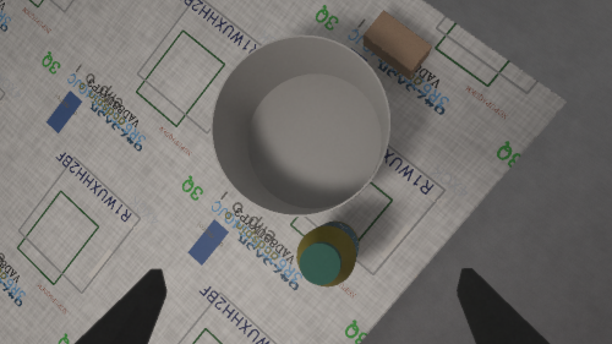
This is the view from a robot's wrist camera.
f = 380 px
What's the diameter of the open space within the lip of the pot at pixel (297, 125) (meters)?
0.148
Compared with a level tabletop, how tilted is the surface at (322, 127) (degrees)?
0
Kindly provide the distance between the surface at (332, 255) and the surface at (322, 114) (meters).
0.175
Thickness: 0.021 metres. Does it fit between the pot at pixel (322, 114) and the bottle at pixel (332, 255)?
No
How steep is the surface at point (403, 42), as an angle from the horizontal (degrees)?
0
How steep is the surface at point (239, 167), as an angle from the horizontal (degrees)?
87
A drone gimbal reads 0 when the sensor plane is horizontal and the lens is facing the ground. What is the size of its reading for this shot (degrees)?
11
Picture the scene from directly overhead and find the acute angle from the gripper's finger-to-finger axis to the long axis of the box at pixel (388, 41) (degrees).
40
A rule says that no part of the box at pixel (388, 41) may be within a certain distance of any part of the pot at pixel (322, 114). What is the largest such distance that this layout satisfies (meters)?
0.036
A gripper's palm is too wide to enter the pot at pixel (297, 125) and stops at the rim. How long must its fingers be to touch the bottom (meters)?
0.084
